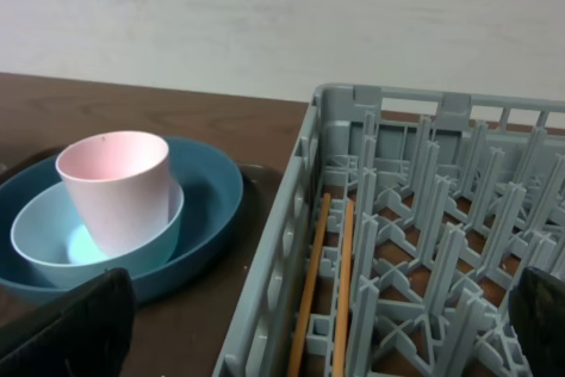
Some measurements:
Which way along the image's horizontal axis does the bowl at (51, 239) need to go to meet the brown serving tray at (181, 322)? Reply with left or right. Right
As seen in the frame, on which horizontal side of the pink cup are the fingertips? Right
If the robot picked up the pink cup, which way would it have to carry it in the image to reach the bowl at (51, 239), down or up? Down
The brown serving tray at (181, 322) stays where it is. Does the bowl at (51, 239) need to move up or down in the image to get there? Down
